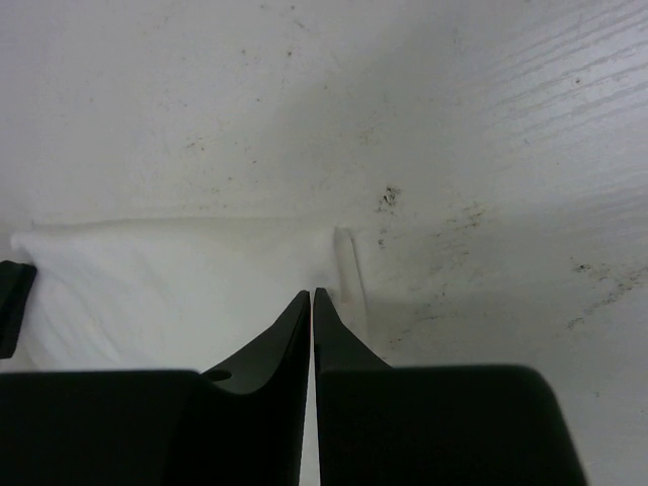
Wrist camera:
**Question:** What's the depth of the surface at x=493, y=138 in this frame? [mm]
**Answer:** 129 millimeters

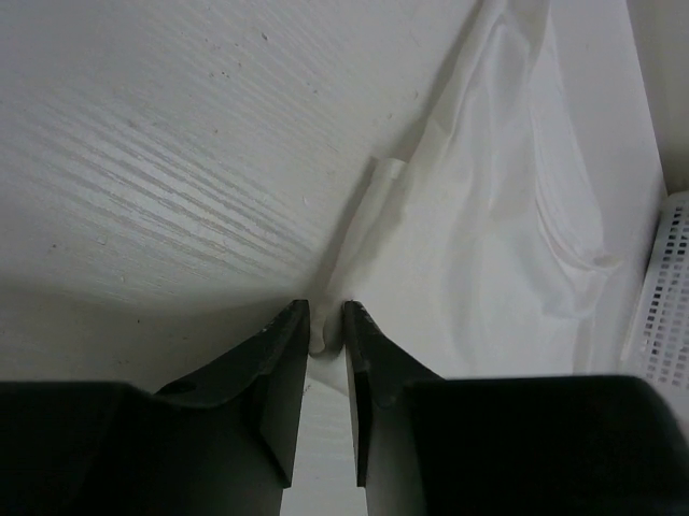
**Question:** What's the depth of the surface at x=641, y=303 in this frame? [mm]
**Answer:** 560 millimeters

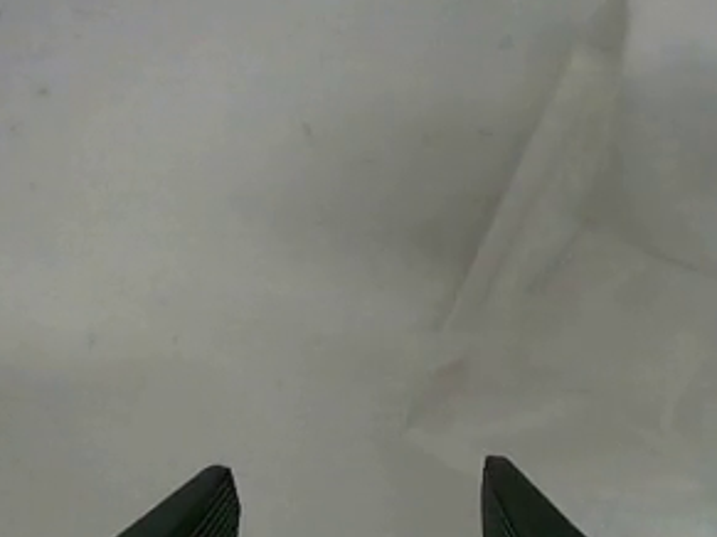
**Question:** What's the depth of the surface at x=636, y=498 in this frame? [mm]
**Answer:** 207 millimeters

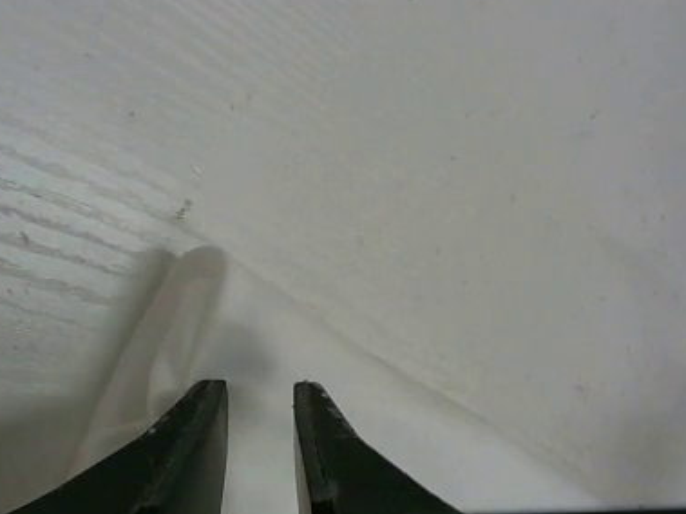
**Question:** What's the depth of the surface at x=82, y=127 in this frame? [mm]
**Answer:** 139 millimeters

